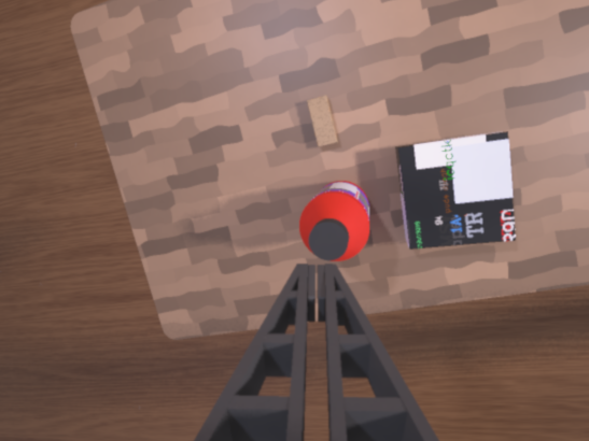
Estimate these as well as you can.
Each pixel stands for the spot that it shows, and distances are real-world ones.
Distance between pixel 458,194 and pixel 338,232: 14.3 centimeters
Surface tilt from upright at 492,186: 90 deg
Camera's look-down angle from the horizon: 71 deg
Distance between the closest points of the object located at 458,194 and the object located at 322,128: 6.1 centimeters
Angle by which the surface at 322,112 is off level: 1 deg
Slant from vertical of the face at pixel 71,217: 90 deg
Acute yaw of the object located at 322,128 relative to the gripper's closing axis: 76 deg
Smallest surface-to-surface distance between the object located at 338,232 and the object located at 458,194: 3.5 centimeters
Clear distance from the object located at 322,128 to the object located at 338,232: 4.1 centimeters
